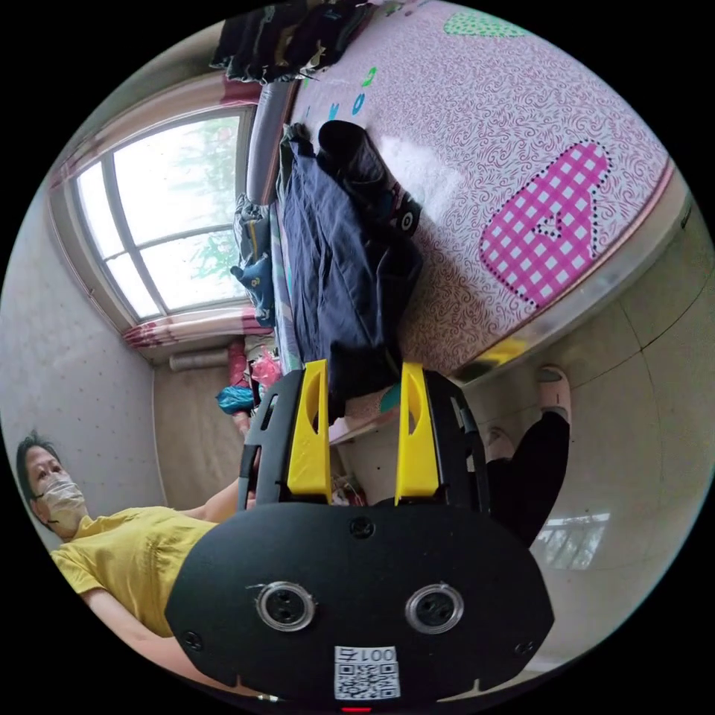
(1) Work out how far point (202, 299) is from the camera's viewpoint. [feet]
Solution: Roughly 8.2 feet
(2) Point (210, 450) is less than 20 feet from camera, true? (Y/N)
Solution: Y
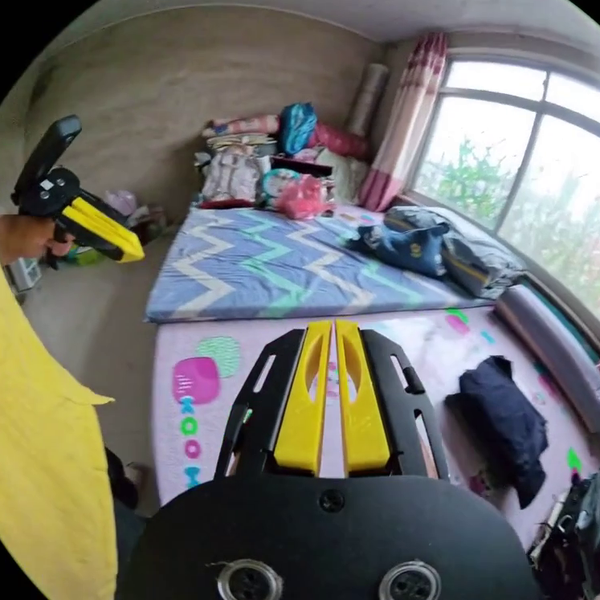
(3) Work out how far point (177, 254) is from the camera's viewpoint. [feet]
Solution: Roughly 3.1 feet
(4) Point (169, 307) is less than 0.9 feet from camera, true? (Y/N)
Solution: N
